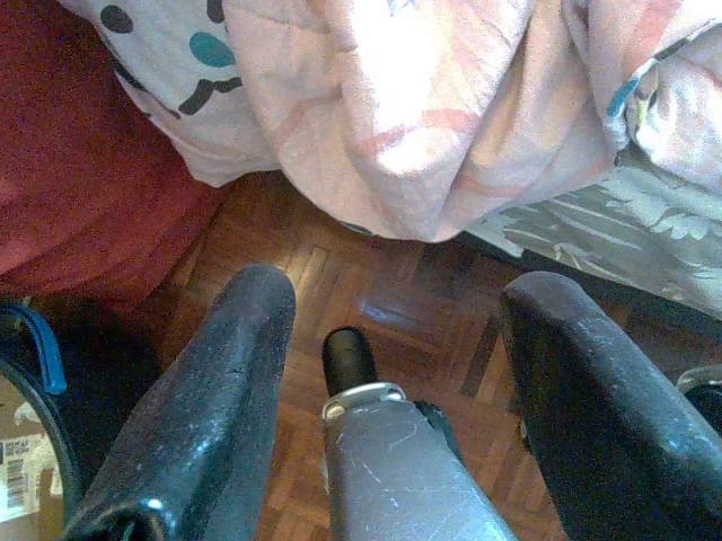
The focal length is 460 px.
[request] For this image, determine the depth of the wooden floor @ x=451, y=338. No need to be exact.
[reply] 0.66 m
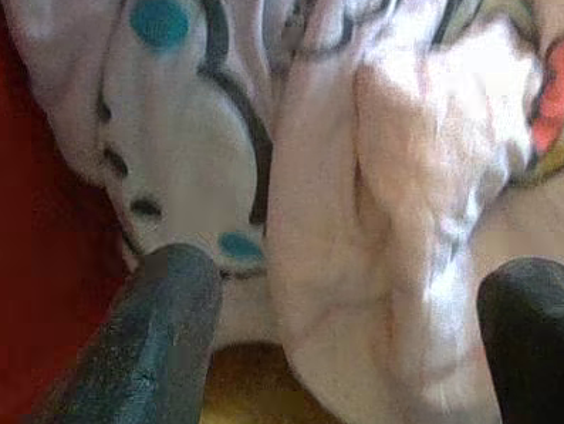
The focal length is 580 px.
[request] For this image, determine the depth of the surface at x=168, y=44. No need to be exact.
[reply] 0.28 m
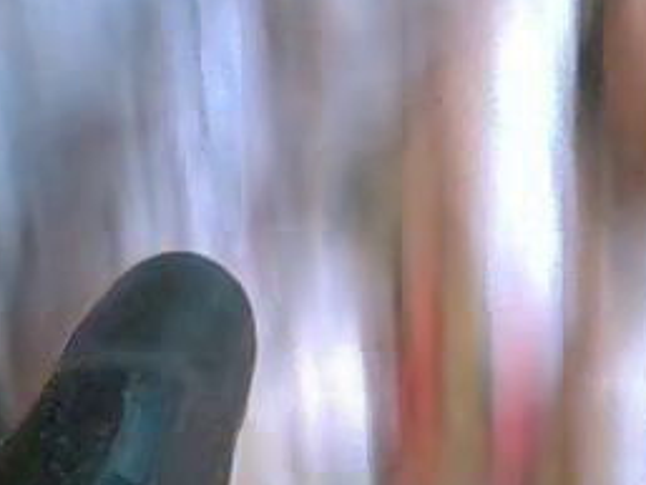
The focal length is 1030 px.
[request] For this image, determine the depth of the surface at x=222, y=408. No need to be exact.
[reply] 0.09 m
